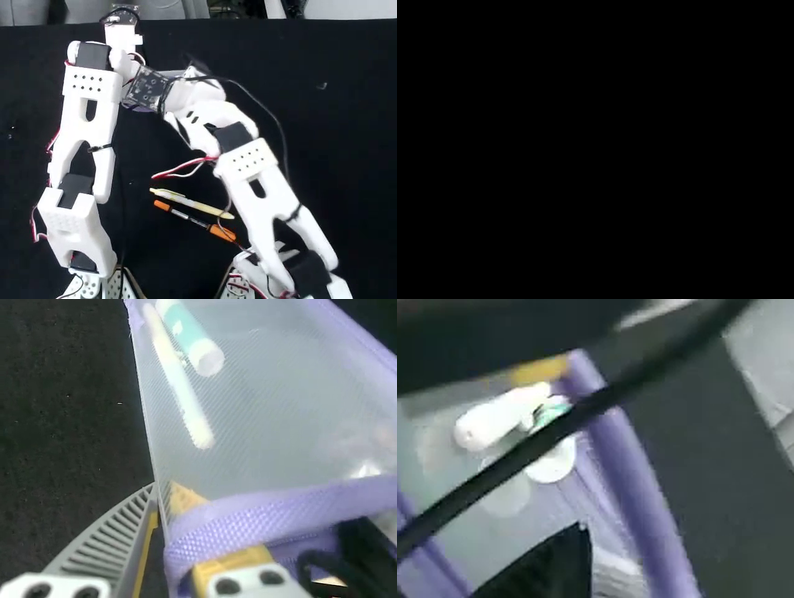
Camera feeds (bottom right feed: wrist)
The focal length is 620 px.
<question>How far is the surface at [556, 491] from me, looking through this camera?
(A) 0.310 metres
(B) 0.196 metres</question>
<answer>(A) 0.310 metres</answer>
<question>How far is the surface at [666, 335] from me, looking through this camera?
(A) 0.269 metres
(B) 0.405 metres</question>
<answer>(B) 0.405 metres</answer>
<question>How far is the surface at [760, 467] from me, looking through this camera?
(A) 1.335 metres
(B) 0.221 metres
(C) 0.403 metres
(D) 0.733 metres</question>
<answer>(C) 0.403 metres</answer>
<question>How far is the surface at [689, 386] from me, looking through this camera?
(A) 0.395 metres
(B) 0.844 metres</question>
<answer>(A) 0.395 metres</answer>
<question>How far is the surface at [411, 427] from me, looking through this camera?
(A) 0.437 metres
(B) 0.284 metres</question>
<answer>(B) 0.284 metres</answer>
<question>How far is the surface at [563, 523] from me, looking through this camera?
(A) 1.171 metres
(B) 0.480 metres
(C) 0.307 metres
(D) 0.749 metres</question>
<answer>(C) 0.307 metres</answer>
